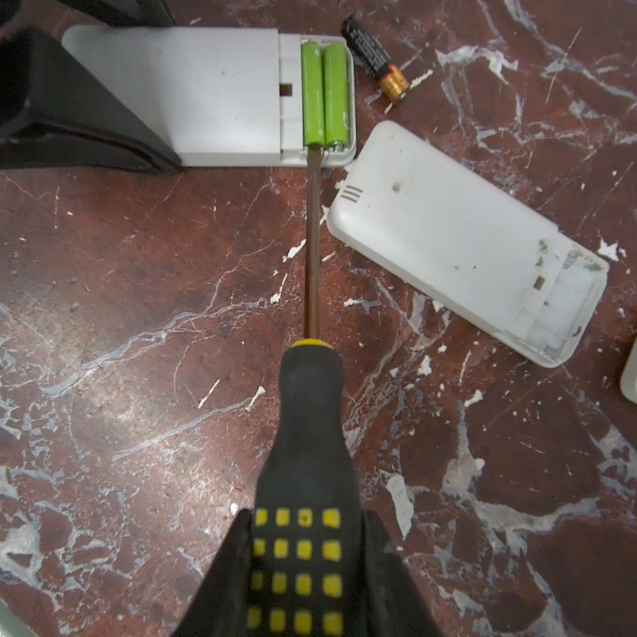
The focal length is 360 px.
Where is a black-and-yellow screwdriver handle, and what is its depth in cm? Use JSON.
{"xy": [306, 580], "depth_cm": 6.3}
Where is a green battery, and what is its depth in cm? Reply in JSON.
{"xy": [334, 56], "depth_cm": 15.7}
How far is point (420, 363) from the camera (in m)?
0.17
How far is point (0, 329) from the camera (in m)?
0.16
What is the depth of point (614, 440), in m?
0.18
